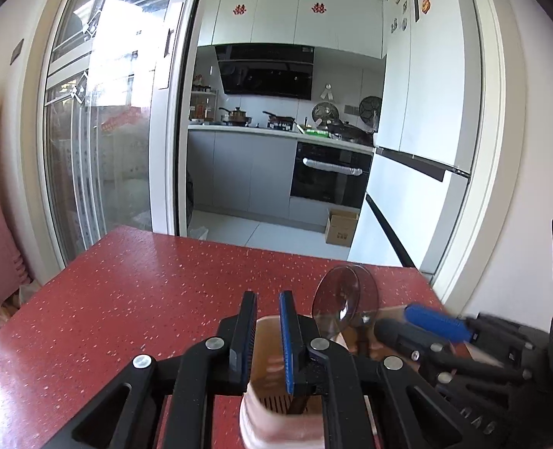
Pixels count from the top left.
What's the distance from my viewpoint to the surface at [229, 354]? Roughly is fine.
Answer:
74 millimeters
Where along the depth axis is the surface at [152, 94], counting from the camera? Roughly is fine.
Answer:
401 millimeters
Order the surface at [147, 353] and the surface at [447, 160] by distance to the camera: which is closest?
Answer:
the surface at [147, 353]
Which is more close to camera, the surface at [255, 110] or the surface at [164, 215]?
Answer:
the surface at [164, 215]
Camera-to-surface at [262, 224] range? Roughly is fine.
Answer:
1976 millimeters
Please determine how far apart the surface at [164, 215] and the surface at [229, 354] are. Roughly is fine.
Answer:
496 millimeters
